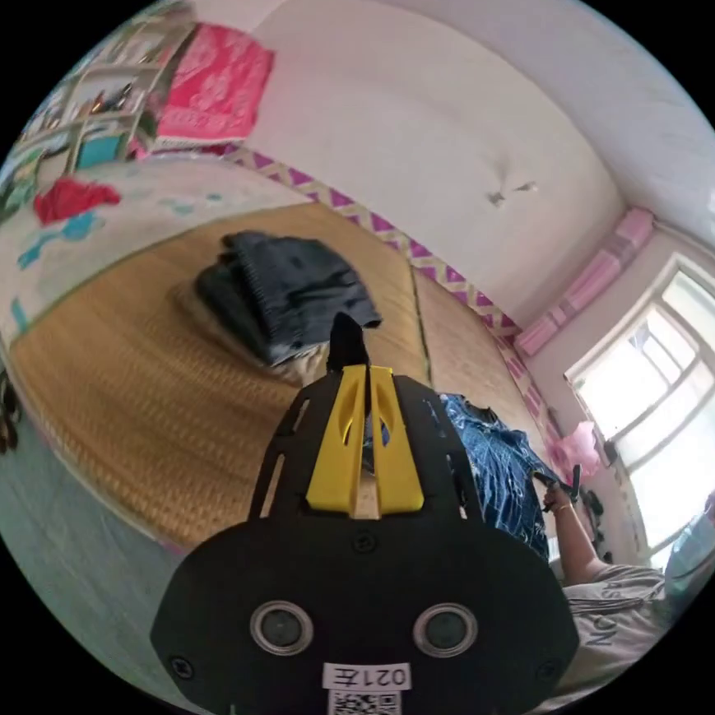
From where the picture was taken, the point at 415,268 is about 2.4 metres away.
The real-world distance between the point at 415,268 and the point at 183,308 is approximately 2.3 metres.
Relative to the camera, the point at 183,308 sits at a depth of 0.5 metres.
Measured from the camera, the closer of the point at 498,286 and the point at 422,285 is the point at 422,285.
